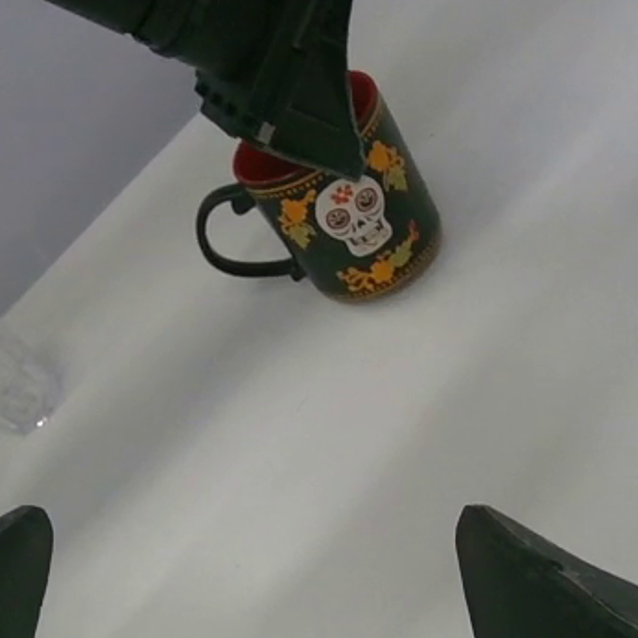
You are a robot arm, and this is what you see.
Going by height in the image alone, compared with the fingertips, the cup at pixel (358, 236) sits higher.
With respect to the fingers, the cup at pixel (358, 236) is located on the right.
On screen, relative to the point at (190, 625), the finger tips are higher.
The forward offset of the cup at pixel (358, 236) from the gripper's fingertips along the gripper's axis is 0.31 metres.
